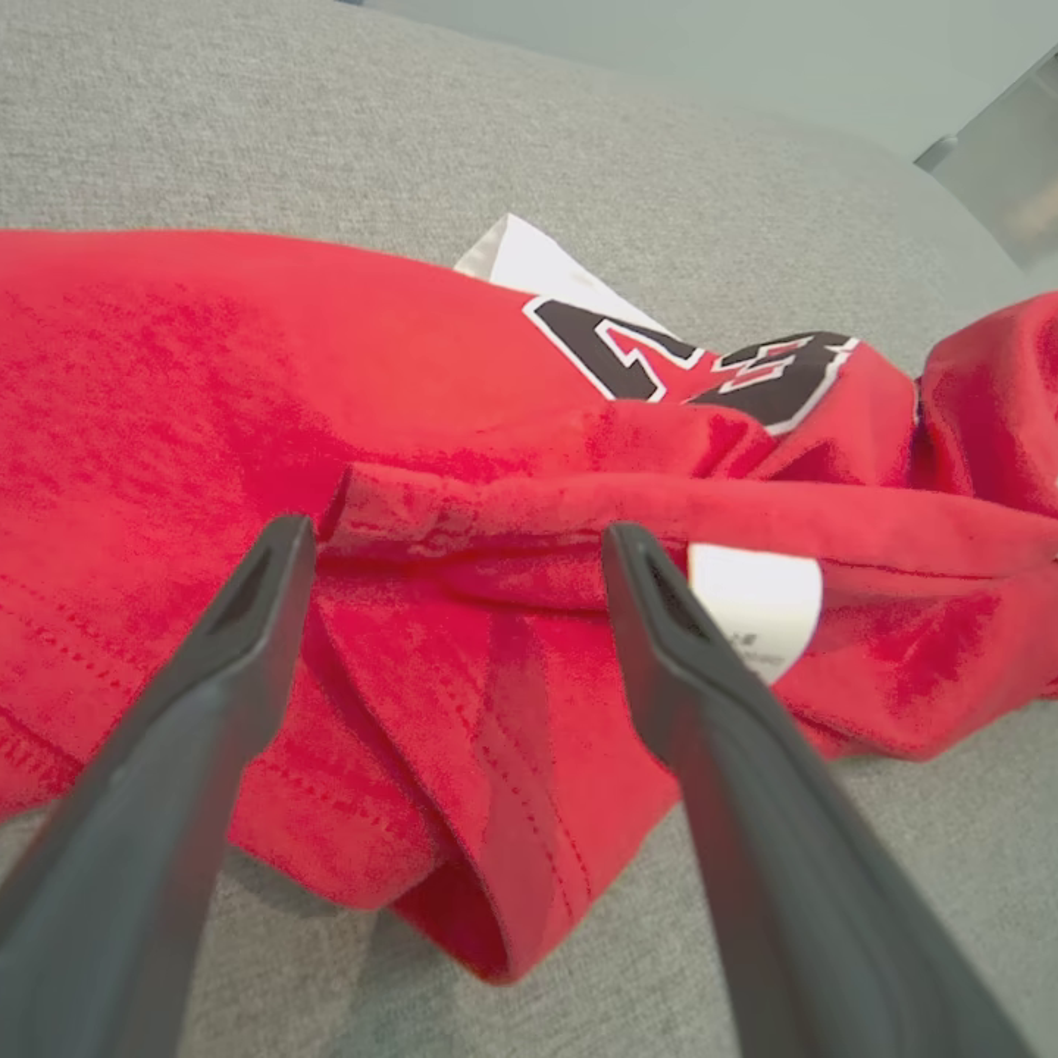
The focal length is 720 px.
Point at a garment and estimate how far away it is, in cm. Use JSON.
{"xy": [77, 441], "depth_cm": 12.3}
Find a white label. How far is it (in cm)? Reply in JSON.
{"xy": [757, 610], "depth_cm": 12.0}
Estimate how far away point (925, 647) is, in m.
0.186
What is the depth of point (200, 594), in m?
0.122
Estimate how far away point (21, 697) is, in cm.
10.7
